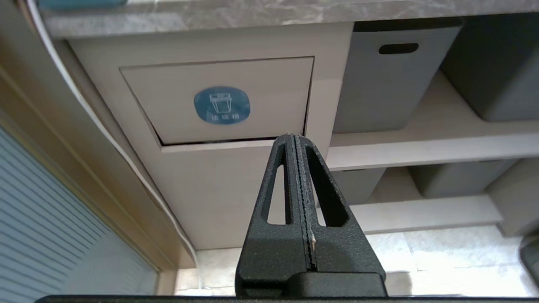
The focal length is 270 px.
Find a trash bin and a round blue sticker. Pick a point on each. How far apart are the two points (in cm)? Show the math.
Trash bin: at (399, 47), depth: about 54.4 cm
Round blue sticker: at (221, 101), depth: about 46.6 cm
Difference in the image plane: about 36.5 cm
Depth difference = 54.4 - 46.6 = 7.8 cm
Total distance = sqrt(difference in the image plane^2 + depth difference^2) = sqrt(36.5^2 + 7.8^2) = 37.3 cm
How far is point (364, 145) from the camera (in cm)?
70.9
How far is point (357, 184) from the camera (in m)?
0.915
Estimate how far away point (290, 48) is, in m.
0.396
